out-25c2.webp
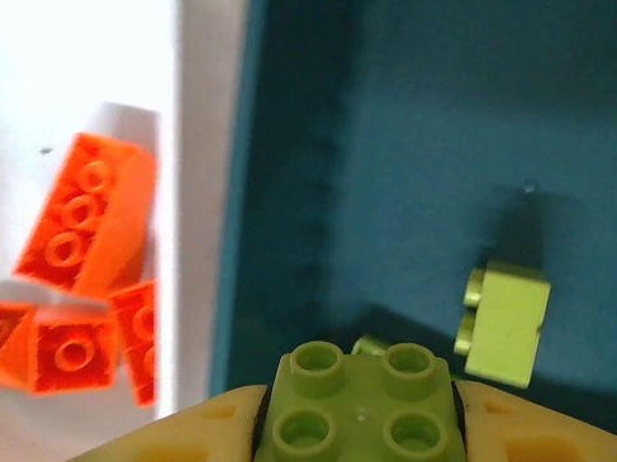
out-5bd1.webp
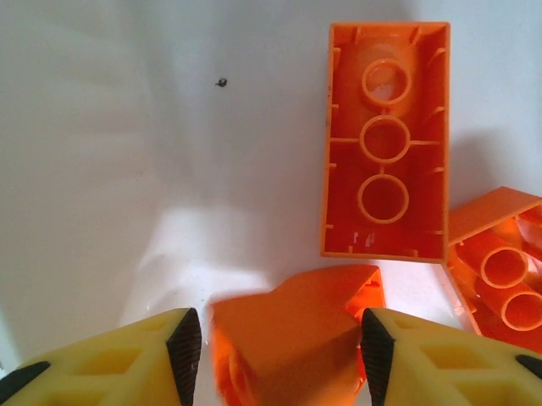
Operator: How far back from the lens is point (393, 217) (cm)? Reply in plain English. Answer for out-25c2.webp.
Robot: Roughly 18.4 centimeters.
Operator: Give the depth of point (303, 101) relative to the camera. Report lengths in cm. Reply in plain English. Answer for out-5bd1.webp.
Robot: Looks like 11.2 centimeters.
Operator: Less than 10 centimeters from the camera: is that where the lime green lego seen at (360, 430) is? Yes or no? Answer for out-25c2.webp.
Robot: yes
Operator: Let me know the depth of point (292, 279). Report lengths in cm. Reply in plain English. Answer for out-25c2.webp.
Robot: Point (292, 279) sits about 16.9 centimeters away.
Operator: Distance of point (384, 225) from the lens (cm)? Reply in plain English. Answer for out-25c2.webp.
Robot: Estimated at 18.5 centimeters.
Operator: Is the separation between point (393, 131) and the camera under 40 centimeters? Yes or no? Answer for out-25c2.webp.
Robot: yes
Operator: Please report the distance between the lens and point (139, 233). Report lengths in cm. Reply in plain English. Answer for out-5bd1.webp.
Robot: Close to 13.5 centimeters.
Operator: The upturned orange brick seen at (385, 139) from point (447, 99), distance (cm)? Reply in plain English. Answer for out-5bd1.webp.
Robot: It's about 1.8 centimeters.
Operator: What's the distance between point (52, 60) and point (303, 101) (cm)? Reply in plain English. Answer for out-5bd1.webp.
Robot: I get 9.6 centimeters.
